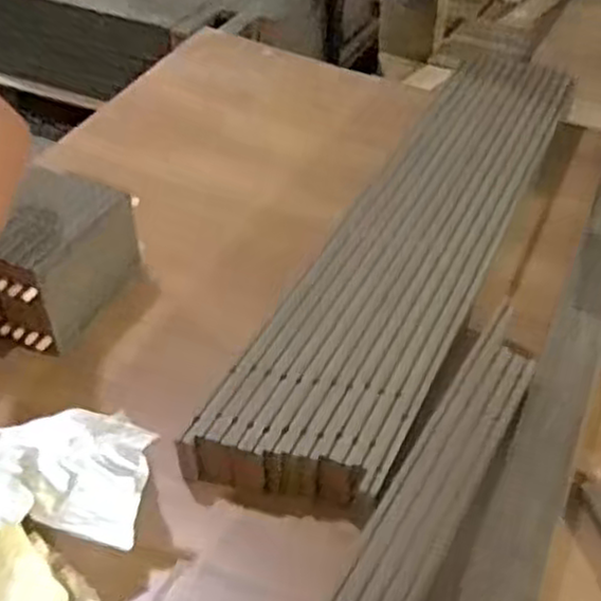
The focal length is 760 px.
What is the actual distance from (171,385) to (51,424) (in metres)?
0.204

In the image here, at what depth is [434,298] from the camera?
2.652 ft

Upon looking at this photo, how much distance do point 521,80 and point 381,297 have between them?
1.833 feet

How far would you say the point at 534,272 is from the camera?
92.2 centimetres

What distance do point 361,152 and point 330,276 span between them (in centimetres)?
37.7

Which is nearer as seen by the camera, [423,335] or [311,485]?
[311,485]

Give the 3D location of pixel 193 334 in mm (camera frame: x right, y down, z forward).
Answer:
(-116, 41, 872)

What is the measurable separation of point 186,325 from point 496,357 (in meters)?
0.353

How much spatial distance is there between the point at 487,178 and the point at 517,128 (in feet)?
0.515

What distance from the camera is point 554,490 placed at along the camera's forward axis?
64.8 cm

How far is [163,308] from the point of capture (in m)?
0.895

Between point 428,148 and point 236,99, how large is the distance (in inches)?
13.21

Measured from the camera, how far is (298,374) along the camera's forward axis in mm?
722

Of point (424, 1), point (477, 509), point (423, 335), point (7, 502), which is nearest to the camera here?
point (7, 502)

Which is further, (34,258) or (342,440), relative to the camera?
(34,258)

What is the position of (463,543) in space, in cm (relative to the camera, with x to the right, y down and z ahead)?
(13.9, 20.7, 61.9)

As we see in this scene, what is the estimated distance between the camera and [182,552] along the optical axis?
656 mm

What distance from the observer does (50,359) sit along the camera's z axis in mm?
816

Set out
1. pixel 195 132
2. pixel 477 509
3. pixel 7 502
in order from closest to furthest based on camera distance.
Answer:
pixel 7 502, pixel 477 509, pixel 195 132

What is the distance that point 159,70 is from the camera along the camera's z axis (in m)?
1.257

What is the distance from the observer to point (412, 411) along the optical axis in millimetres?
690

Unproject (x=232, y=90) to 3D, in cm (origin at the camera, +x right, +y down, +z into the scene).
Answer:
(-9.9, -32.2, 124.9)

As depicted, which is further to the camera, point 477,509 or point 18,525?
point 477,509
